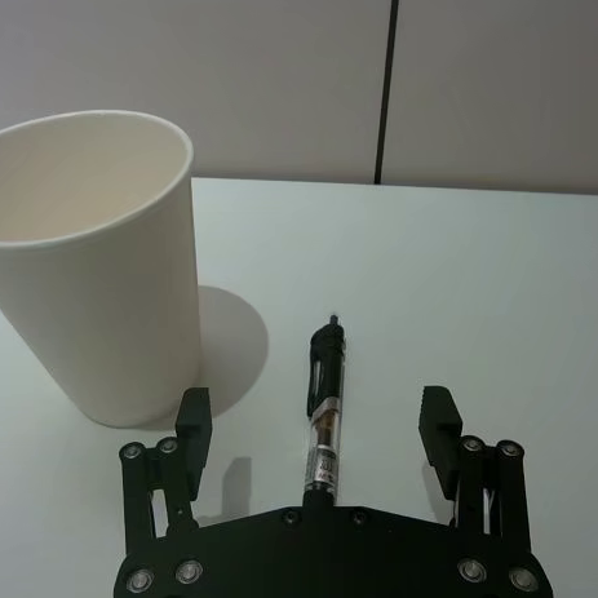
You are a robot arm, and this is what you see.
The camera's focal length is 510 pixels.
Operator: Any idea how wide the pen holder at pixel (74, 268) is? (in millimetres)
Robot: 78 millimetres
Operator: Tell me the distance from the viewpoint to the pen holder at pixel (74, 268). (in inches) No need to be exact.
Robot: 6 inches
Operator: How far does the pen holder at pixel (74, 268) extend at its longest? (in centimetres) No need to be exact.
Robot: 12 centimetres
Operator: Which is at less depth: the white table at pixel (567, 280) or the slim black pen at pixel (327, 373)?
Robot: the slim black pen
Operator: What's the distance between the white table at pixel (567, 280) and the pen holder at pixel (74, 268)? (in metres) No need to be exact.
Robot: 0.26 metres
